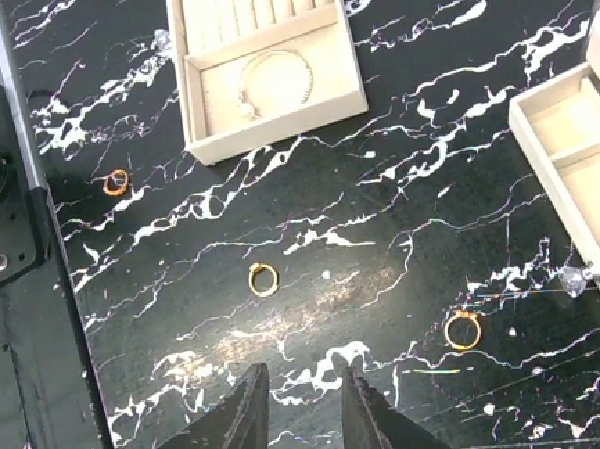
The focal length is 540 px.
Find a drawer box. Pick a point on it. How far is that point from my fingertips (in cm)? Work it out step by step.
Where the fingertips would meet: pixel (303, 377), depth: about 14.9 cm
Drawer box: pixel (232, 15), depth: about 42.4 cm
Forward = object depth - fingertip depth = 42.4 - 14.9 = 27.5 cm
Right of the fingertips: about -6.0 cm
Down from the fingertips: about -24.8 cm
Straight-line distance = sqrt(forward^2 + right^2 + down^2) = sqrt(27.5^2 + (-6.0)^2 + (-24.8)^2) = 37.5 cm
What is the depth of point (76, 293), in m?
0.44
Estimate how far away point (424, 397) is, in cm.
34.0
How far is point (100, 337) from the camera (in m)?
0.42
